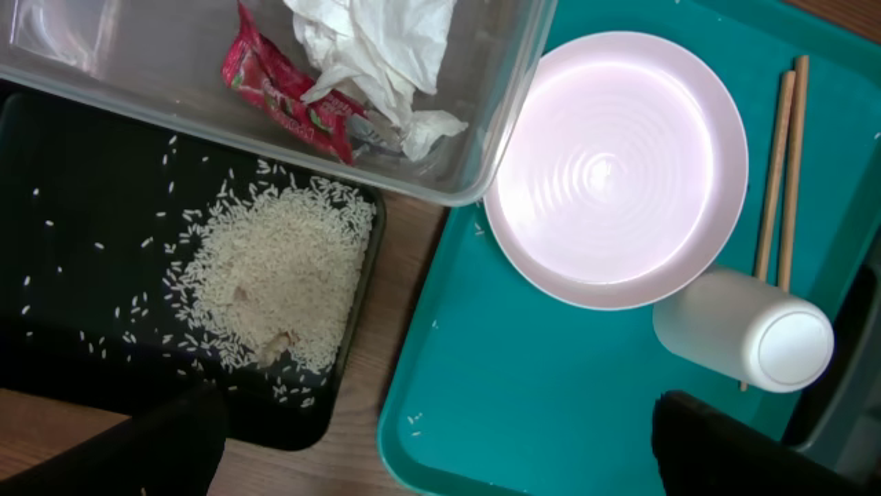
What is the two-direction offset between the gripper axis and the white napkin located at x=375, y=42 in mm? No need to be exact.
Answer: 38 millimetres to the left / 67 millimetres up
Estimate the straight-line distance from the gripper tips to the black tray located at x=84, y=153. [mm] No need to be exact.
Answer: approximately 323 millimetres
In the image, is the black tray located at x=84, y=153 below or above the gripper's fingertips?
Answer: above
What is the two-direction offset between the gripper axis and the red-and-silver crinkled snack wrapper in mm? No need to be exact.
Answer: 101 millimetres to the left / 50 millimetres up
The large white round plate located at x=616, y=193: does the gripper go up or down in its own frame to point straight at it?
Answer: down
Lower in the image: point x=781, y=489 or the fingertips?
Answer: point x=781, y=489
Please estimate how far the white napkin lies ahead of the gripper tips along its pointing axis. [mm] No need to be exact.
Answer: approximately 203 millimetres
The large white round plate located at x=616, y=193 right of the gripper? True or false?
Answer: true
